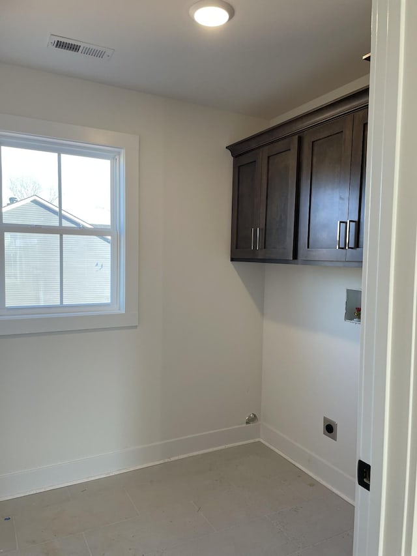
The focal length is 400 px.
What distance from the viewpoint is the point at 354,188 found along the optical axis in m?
1.99

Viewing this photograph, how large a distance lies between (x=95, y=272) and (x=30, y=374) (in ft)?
2.41

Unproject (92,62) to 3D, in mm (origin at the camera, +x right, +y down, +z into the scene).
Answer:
(-636, -1187, 2225)

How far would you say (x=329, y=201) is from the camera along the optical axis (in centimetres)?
215

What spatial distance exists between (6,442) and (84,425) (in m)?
0.45

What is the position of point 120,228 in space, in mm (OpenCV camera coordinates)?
(-581, -328, 2682)

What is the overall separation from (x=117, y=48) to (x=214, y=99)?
32.7 inches

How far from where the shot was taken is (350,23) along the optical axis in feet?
5.89

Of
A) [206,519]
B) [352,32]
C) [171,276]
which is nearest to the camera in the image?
[352,32]

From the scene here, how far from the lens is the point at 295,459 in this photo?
2875 mm

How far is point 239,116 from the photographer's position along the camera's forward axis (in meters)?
3.01

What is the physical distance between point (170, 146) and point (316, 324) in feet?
5.14

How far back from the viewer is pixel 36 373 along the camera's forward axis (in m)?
2.47

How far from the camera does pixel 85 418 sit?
8.60 ft

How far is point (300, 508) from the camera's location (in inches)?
92.4

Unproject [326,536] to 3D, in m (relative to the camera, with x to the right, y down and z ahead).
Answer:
(0.62, 1.36, 2.12)

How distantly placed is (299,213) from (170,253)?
940 mm

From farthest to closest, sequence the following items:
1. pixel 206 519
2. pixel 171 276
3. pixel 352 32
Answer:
pixel 171 276 > pixel 206 519 > pixel 352 32

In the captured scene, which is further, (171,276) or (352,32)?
(171,276)

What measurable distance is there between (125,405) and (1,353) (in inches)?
33.7

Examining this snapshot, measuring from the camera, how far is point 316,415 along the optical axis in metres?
2.73

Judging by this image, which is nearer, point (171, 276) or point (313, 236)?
point (313, 236)

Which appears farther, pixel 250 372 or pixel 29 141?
pixel 250 372
